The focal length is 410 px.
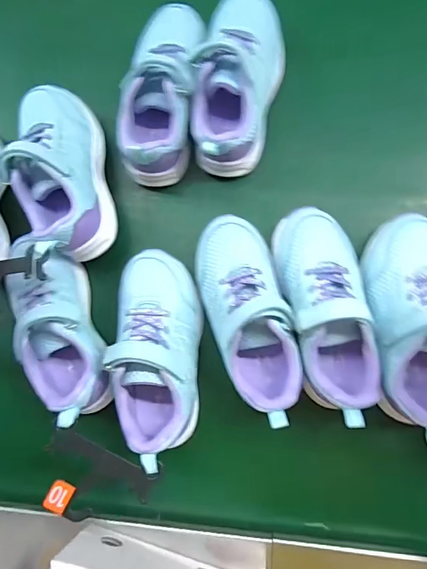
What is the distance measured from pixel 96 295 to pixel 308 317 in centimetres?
23.5

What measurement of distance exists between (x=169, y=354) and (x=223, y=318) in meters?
0.058

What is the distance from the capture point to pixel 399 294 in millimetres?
362

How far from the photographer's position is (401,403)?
0.355 metres

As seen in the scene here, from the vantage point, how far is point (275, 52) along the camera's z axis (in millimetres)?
430

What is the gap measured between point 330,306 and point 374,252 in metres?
0.085

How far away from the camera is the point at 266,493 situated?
1.542ft

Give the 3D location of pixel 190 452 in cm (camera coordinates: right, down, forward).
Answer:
(-2.7, 19.2, 47.4)

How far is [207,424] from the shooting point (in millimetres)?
476

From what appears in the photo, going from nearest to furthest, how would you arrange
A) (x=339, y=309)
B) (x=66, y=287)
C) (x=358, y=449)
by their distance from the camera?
(x=339, y=309) → (x=66, y=287) → (x=358, y=449)

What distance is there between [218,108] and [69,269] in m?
0.225

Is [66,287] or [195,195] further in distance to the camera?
[195,195]

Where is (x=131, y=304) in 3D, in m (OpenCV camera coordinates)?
(-0.077, 0.019, 0.388)

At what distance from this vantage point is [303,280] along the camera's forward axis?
370mm

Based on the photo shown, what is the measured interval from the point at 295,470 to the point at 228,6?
0.502 m

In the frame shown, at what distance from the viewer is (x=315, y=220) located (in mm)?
384

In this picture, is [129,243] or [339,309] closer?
[339,309]

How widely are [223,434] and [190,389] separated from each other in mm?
130

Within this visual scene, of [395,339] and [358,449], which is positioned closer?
[395,339]

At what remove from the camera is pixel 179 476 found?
0.471 metres

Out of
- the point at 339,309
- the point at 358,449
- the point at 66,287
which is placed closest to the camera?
the point at 339,309

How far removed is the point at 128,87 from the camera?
402 mm

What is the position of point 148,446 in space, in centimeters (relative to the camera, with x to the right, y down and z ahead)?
(-5.6, 14.0, 35.8)
